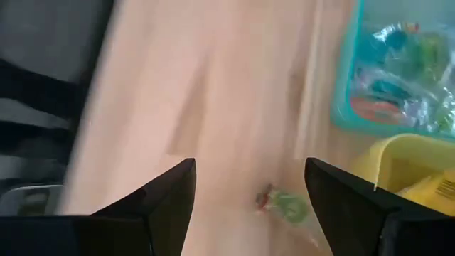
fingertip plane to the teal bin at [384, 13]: 127 mm.
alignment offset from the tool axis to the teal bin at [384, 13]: Right by 124 mm, then up by 80 mm.
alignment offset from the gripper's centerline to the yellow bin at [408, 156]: Right by 135 mm, then down by 33 mm.
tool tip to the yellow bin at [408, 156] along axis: 72 mm.
